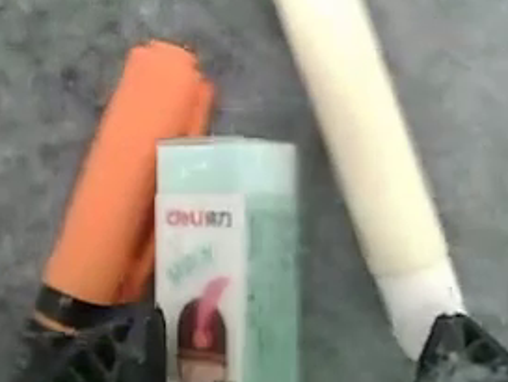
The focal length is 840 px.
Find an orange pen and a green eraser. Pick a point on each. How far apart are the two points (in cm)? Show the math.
Orange pen: pixel (121, 198), depth ≈ 12.7 cm
Green eraser: pixel (224, 347), depth ≈ 12.2 cm
Difference in the image plane ≈ 2.7 cm
Depth difference = 12.7 − 12.2 = 0.5 cm
Straight-line distance = √(difference in the image plane² + depth difference²) = √(2.7² + 0.5²) = 2.7 cm
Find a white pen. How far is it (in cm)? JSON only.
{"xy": [337, 68], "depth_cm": 12.8}
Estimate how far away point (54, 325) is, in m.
0.131
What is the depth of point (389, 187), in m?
0.125
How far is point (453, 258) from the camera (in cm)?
13.4
